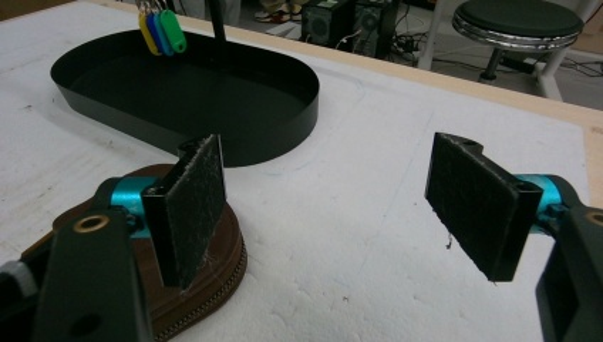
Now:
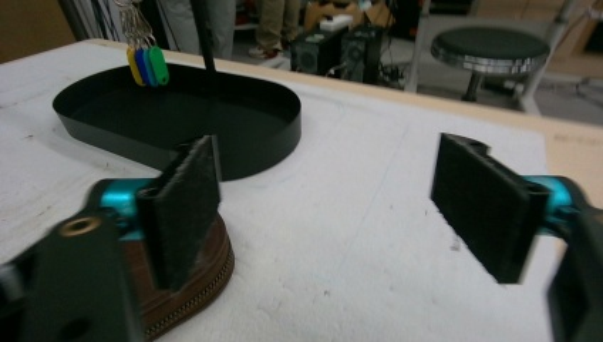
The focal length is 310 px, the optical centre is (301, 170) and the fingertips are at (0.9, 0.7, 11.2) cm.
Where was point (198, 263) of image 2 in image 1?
[205, 260]
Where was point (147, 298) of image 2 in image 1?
[160, 300]
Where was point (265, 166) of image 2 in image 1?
[279, 152]
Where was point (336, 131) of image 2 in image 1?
[355, 114]
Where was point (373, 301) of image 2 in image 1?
[395, 311]
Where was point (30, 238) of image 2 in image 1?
[31, 222]
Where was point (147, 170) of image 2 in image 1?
[152, 150]
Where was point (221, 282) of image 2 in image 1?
[233, 283]
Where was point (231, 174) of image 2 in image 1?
[242, 160]
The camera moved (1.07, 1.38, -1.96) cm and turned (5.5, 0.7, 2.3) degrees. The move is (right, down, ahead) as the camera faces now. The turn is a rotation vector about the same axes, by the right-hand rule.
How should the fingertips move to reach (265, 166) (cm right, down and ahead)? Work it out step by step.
Same point in image 1: (279, 152)
Lens distortion: small
Without the rotation = (279, 152) rotated by (-5.5, -0.7, -2.3) degrees = (275, 183)
Shift in y = 183 - 166 = 17 px
Pixels from centre = 183 - 170 = 13 px
Depth = (focal length · move down - pixels from centre · move ahead) / shift = (310 · 1.38 - 13 · (-1.96)) / 17 = (427.8 - (-25.48)) / 17 = 453.28 / 17 = 26.7 cm
Right of the camera = (x - centre x) · depth / focal length = (265 - 301) · 26.7 / 310 = -3.1 cm
Down from the camera = (y - centre y) · depth / focal length = (166 - 170) · 26.7 / 310 = -0.3 cm
From the fingertips = (right, down, depth) - fingertips = (-3.1, -0.3, 26.7) - (0.9, 0.7, 11.2) = (-4.0, -1.0, 15.5) cm
Is that point where the fingertips would close? no
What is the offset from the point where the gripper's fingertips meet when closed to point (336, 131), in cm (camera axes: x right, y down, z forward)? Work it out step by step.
Same point in image 1: (355, 114)
Lens distortion: small
Without the rotation = (355, 114) rotated by (-5.5, -0.7, -2.3) degrees = (349, 142)
Shift in x = 349 - 336 = 13 px
Pixels from centre = 349 - 301 = 48 px
Depth = (focal length · move right - pixels from centre · move ahead) / shift = (310 · 1.07 - 48 · (-1.96)) / 13 = (331.7 - (-94.08)) / 13 = 425.78 / 13 = 32.8 cm
Right of the camera = (x - centre x) · depth / focal length = (336 - 301) · 32.8 / 310 = 3.7 cm
Down from the camera = (y - centre y) · depth / focal length = (131 - 170) · 32.8 / 310 = -4.1 cm
From the fingertips = (right, down, depth) - fingertips = (3.7, -4.1, 32.8) - (0.9, 0.7, 11.2) = (2.8, -4.8, 21.6) cm
Is that point where the fingertips would close? no
